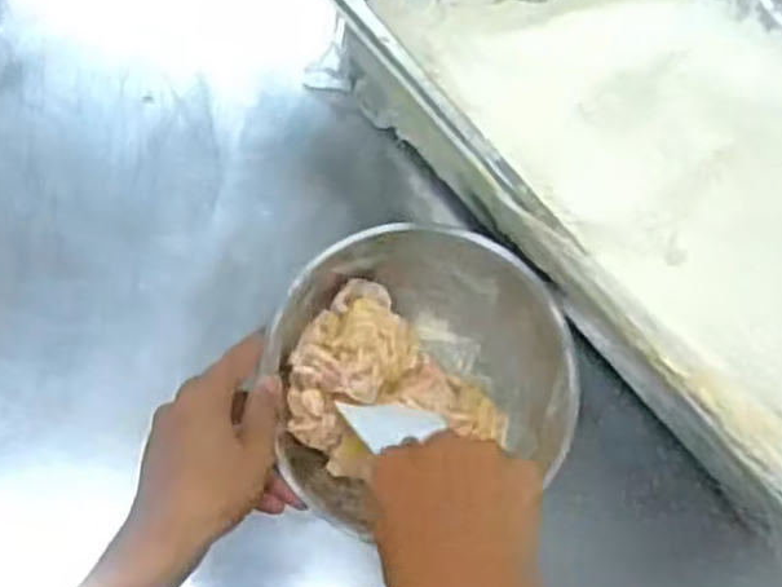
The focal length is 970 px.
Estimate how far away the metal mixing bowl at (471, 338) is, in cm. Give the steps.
Edge pixels: (261, 372), (578, 372)
Actual span ≈ 20.5 cm
Span in the image = 578 − 261 = 317 px
Depth = focal length × actual span ÷ span in the image = 970 × 20.5 ÷ 317 = 62.7 cm
